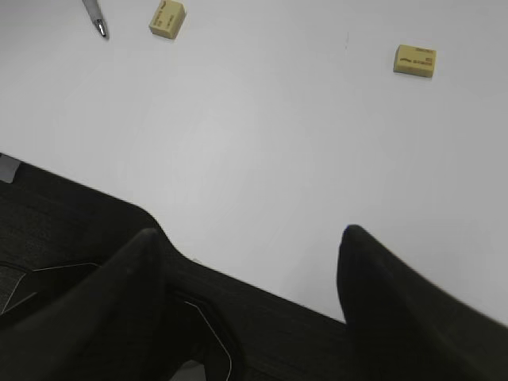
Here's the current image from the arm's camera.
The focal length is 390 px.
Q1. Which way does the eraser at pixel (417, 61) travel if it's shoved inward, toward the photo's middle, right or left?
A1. Left

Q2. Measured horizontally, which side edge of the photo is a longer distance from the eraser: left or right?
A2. Left

